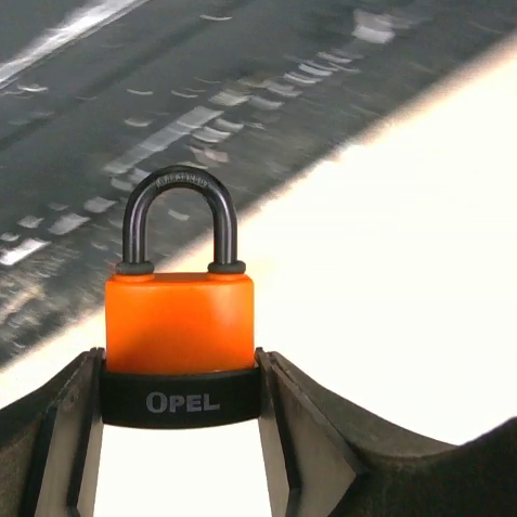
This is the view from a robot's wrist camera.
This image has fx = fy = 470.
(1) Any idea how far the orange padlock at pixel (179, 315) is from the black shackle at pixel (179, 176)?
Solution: The segment joining the orange padlock at pixel (179, 315) and the black shackle at pixel (179, 176) has a length of 0.038 m.
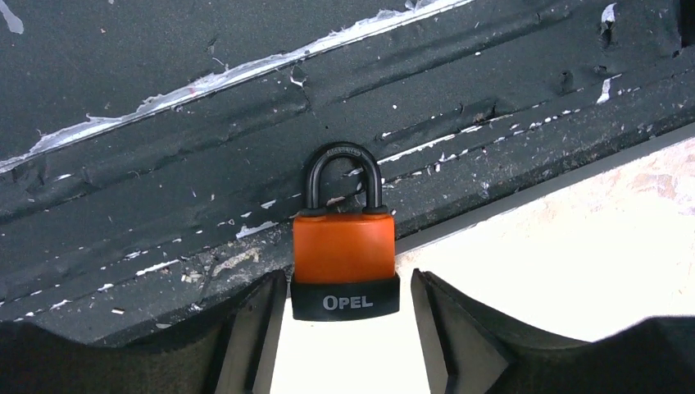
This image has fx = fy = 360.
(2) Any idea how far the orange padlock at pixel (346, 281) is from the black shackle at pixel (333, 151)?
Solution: The segment joining the orange padlock at pixel (346, 281) and the black shackle at pixel (333, 151) has a length of 0.053 m.
